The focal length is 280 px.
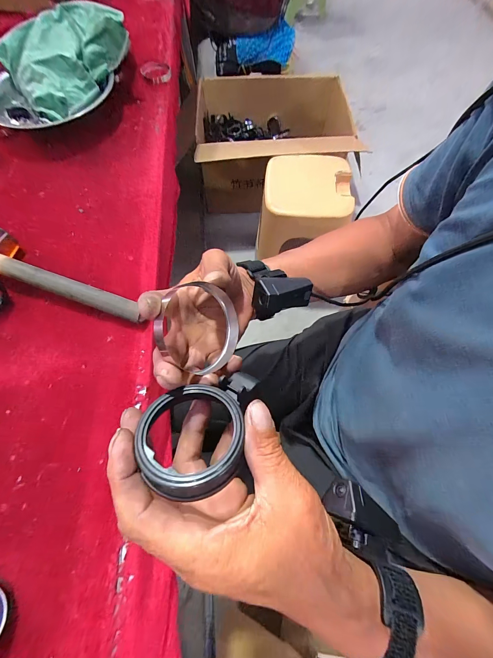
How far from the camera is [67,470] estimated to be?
34.6cm

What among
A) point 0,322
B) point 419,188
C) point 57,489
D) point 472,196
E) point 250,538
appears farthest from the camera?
point 0,322

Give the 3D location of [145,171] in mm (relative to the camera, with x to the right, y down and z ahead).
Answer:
(-200, -311, 551)

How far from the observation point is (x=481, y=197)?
209 millimetres

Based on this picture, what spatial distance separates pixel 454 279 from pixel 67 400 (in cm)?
45.8

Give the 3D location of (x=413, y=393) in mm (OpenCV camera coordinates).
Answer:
(151, 58, 251)

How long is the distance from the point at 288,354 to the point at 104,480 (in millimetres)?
321

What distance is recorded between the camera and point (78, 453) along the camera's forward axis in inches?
13.88

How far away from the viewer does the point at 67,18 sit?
1.787 feet

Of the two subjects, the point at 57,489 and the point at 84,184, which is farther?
the point at 84,184

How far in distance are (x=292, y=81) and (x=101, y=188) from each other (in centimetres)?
115.7

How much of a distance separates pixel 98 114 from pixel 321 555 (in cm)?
75.7

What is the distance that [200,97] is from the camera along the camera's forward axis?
1131mm

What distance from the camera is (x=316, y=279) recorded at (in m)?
0.361

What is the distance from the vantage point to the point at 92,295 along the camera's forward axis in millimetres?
404

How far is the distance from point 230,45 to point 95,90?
2.810 feet

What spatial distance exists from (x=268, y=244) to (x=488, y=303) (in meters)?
0.812

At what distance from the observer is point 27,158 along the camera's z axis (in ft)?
1.809

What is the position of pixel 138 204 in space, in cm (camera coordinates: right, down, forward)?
(-20.2, -23.3, 52.1)

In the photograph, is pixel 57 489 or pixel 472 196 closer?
pixel 472 196

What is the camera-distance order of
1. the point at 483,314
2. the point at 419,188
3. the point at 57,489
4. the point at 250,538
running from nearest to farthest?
the point at 250,538, the point at 483,314, the point at 419,188, the point at 57,489

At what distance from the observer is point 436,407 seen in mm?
219
